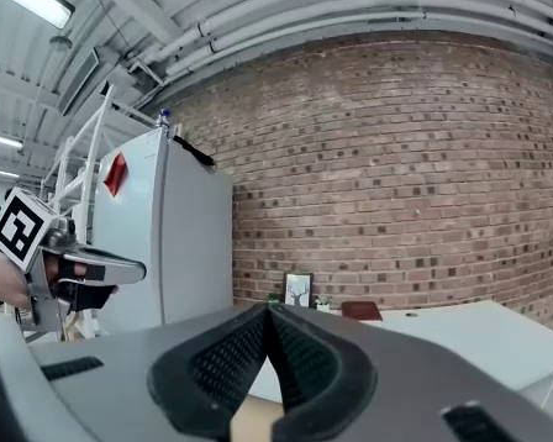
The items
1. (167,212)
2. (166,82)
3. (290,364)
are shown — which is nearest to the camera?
(290,364)

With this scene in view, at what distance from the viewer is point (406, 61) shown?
2.692 feet

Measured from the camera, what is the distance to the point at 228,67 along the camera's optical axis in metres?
1.265

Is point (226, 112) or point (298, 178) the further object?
point (226, 112)

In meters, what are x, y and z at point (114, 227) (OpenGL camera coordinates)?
(-0.642, -0.033, -0.600)

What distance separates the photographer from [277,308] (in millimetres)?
103

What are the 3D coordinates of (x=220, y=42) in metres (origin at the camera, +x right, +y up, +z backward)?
(-0.390, 1.270, -0.985)

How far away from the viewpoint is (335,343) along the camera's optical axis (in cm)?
6.5

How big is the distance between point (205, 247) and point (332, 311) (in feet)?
2.252

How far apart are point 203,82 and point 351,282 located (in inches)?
74.48

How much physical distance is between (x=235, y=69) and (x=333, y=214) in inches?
54.16

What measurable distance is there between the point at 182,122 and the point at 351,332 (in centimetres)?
177.9

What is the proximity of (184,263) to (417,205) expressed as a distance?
1.085 m

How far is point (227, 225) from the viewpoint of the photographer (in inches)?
39.49

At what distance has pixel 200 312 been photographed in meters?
0.747

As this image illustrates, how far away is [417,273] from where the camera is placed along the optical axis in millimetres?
780

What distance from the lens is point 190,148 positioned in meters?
0.719

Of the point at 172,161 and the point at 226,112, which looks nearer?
the point at 172,161

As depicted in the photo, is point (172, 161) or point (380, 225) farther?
point (380, 225)

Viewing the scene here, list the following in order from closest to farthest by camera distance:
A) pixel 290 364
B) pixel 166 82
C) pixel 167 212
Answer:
pixel 290 364
pixel 167 212
pixel 166 82

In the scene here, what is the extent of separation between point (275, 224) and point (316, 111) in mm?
704

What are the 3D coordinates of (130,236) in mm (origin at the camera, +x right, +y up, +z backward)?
(-515, -59, -558)

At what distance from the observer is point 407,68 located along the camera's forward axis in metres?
0.820
